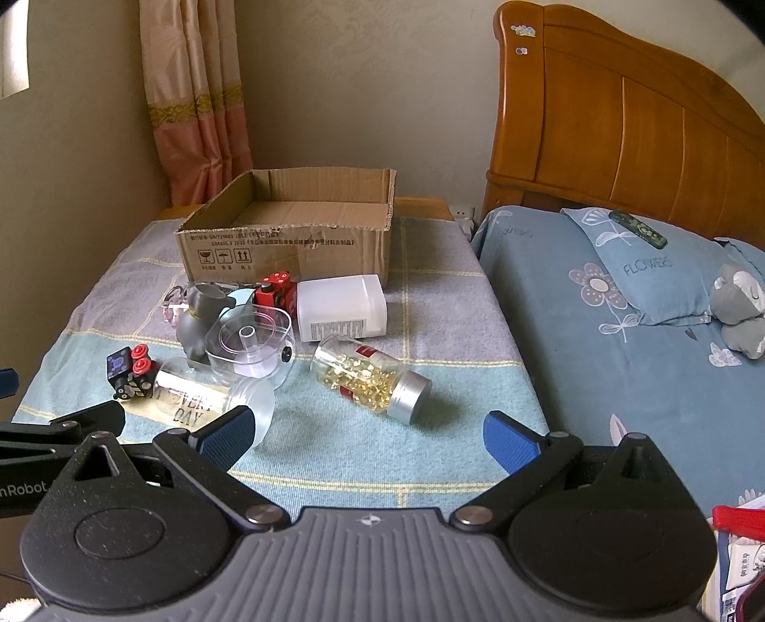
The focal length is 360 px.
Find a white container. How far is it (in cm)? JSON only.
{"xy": [341, 307], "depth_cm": 32.7}
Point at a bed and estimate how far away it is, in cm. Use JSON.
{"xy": [622, 363], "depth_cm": 46.7}
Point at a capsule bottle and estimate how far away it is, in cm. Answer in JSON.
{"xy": [371, 380], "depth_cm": 26.9}
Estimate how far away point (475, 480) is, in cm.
24.0
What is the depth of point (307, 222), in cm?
51.8
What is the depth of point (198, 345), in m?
0.30
